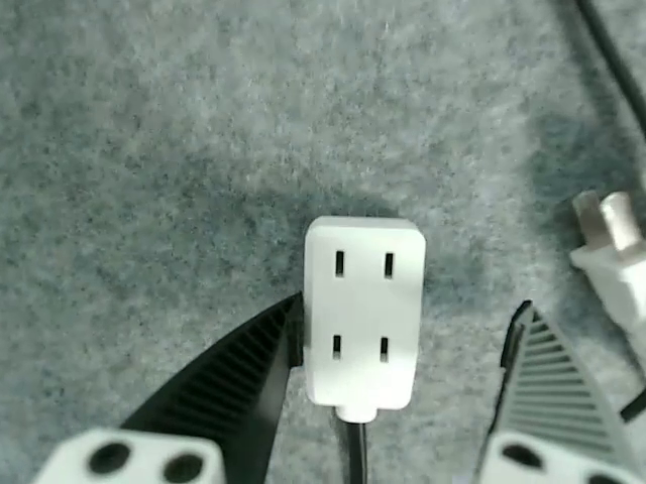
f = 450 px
Query: Camera-to-white two-outlet socket block at 363,314 range, in centimeters? A rough figure will do. Don't use digits.
Result: eleven centimetres
Query: What distance is there between the white two-prong plug at 610,237 and the spot at pixel 190,314, in centimeters? A rough figure will do. Don't use digits.
Result: eleven centimetres
Query: Which has the lower depth value, the white two-prong plug at 610,237 or the spot at pixel 128,253?
Result: the white two-prong plug at 610,237
Query: I wonder if the spot at pixel 442,50 is further away from the camera than the spot at pixel 166,416.
Result: yes
Query: Please tell me the depth of the spot at pixel 366,142 as seen from the camera. (Unit: centimeters) A rough figure will do. Don't use digits.
Result: twelve centimetres
Query: I need the actual distance from the white two-outlet socket block at 363,314 to the spot at pixel 366,142, not the on-screen one. (Unit: centimeters) A rough figure will do. Don't use digits.
Result: four centimetres
Query: How far away does the spot at pixel 135,83 sit from the point where this was shot, in centimeters? A rough figure will do. Don't use digits.
Result: twelve centimetres
